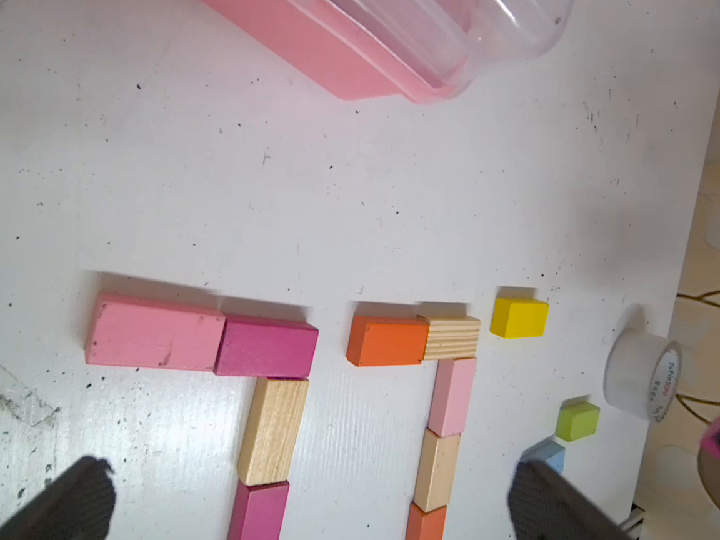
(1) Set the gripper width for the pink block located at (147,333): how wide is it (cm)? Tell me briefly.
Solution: About 3.0 cm across.
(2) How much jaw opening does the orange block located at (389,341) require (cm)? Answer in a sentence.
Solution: It's about 3.2 cm across.
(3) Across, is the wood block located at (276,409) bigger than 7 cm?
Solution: No.
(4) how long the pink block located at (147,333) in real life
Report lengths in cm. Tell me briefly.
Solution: 5.9 cm.
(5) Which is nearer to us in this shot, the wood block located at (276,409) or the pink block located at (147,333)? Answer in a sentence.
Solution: The pink block is closest.
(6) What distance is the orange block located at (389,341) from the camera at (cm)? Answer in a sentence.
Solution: I'd say 28.5 cm.
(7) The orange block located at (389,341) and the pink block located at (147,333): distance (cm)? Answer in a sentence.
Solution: My estimate is 15.7 cm.
